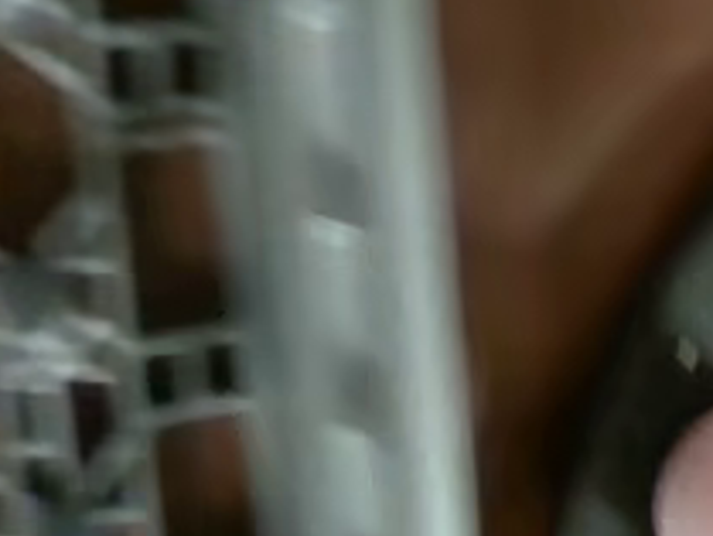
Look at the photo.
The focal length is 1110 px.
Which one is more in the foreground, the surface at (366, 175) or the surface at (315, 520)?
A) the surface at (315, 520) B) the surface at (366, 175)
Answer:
B)
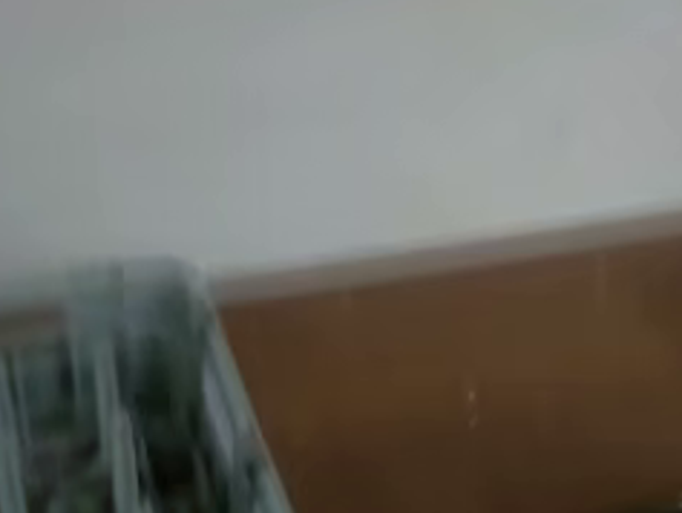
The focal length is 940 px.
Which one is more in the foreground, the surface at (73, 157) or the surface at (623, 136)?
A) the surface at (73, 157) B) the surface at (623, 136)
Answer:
A)
